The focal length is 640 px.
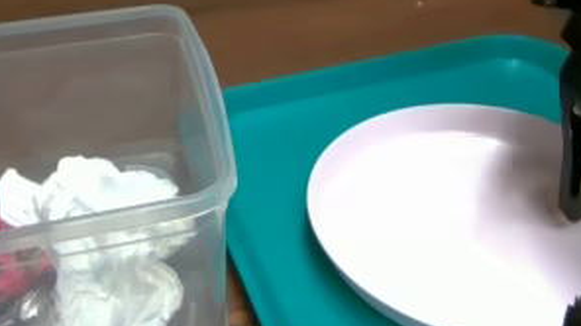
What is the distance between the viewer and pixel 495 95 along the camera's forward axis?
18.36 inches

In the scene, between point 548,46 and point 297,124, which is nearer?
point 297,124

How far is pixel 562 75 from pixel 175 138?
0.223 m

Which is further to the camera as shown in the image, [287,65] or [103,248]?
[287,65]

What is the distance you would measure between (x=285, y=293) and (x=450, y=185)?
0.124 metres

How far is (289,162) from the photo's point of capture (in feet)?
1.334

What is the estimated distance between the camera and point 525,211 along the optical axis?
36.1 centimetres

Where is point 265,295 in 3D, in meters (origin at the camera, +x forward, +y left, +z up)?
(0.319, 0.012, -0.064)

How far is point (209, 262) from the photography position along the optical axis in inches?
9.63

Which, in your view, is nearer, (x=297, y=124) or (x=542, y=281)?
(x=542, y=281)

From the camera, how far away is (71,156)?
0.391 meters

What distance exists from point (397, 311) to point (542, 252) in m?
0.091

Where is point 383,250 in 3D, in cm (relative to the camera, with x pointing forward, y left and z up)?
(34.0, -4.8, -4.4)

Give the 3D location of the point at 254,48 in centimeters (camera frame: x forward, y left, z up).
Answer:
(54.2, 3.2, 9.9)

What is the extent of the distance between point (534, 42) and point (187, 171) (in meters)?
0.300

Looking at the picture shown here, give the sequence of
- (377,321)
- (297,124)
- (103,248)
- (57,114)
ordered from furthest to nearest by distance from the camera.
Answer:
(297,124), (57,114), (377,321), (103,248)

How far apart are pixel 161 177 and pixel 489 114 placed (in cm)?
20.7

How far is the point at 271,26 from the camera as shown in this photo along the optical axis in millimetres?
575

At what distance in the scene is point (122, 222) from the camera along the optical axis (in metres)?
0.216

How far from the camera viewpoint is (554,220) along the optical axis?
1.162ft

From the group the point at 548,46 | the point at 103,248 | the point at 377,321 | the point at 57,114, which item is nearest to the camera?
the point at 103,248

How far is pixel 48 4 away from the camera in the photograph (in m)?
0.560

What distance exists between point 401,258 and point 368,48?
249mm
